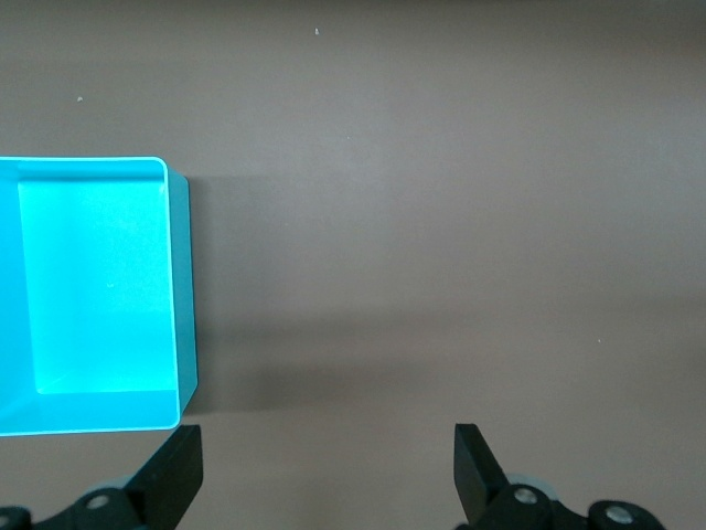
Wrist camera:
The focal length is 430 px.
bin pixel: 182,286
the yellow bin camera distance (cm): not visible
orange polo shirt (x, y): not in this picture
